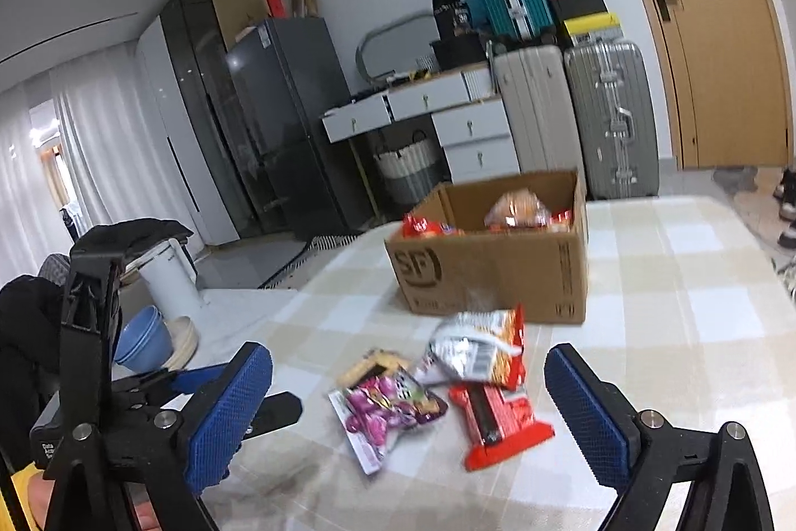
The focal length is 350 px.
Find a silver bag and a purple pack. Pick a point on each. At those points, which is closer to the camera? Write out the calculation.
Silver bag: at (477, 346), depth: about 29.4 cm
Purple pack: at (387, 408), depth: about 25.9 cm
Compare the depths: 25.9 < 29.4
Answer: purple pack
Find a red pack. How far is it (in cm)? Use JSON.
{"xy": [499, 419], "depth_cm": 23.9}
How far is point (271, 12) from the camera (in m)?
1.985
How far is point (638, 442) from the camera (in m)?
0.057
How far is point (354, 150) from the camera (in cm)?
220.8
